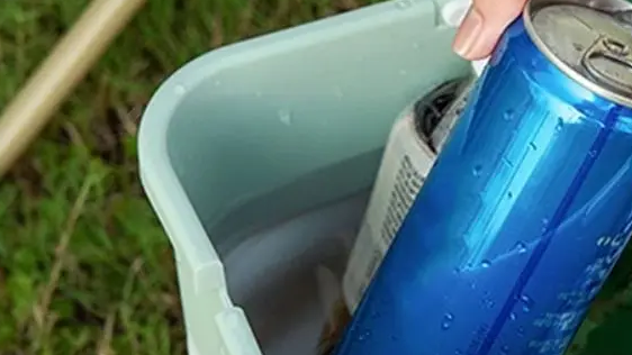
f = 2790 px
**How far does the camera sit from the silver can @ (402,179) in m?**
0.844

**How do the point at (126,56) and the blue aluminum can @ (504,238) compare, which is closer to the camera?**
blue aluminum can @ (504,238)

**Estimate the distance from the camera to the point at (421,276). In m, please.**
0.801

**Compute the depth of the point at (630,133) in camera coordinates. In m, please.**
0.754

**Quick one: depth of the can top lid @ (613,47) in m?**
0.768

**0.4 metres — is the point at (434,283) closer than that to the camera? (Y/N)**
N

